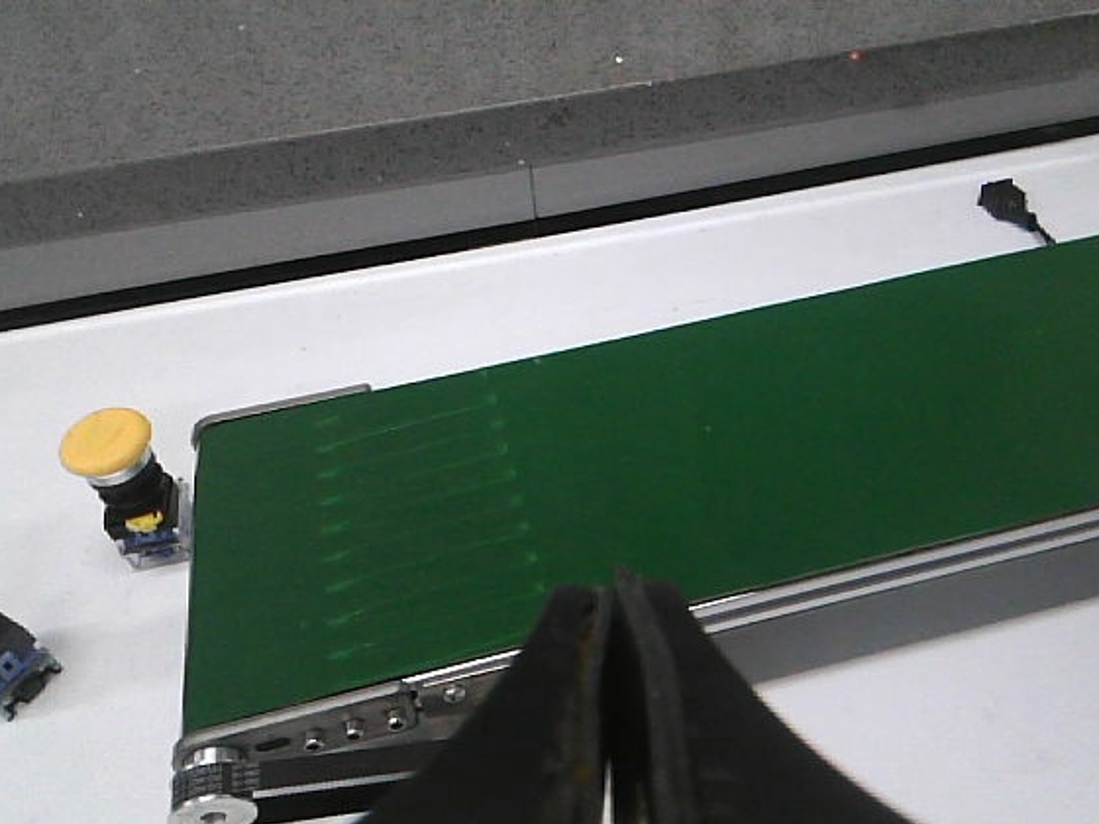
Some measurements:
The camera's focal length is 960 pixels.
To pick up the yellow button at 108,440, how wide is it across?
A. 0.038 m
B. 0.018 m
A. 0.038 m
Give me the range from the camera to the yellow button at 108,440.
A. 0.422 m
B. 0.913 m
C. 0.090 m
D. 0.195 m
A. 0.422 m
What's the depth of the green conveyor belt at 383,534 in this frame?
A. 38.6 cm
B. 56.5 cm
A. 38.6 cm
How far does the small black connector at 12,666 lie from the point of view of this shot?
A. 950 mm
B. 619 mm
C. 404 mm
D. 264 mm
C. 404 mm
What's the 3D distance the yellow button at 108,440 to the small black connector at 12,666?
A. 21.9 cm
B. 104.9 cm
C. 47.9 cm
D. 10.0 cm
D. 10.0 cm
